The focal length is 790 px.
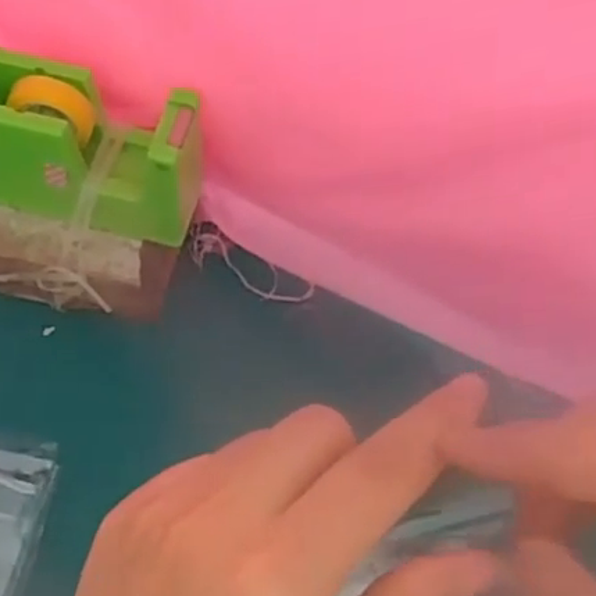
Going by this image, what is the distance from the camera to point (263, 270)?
1.632ft

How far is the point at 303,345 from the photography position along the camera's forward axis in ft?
1.631

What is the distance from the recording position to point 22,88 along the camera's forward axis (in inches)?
15.23

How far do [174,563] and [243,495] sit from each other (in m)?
0.022

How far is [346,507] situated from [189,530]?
0.118 ft

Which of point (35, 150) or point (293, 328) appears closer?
point (35, 150)

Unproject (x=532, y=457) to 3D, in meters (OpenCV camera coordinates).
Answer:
(0.050, 0.035, 0.180)

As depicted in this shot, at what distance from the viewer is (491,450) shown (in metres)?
0.184

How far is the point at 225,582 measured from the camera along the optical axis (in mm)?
165

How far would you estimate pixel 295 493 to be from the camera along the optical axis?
18.1cm

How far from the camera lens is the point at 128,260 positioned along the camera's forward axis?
435 mm

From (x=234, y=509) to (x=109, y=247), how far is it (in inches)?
11.10

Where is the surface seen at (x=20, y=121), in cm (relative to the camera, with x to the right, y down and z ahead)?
(-13.9, -8.8, 38.0)

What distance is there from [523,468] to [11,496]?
0.307m

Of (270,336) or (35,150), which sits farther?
(270,336)

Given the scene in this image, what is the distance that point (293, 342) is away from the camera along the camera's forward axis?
0.496 m

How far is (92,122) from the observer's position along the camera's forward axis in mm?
404

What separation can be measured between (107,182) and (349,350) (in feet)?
0.604

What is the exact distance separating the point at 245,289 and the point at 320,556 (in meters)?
0.330

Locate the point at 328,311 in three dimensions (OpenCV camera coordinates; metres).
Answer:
(0.018, 0.009, 0.497)
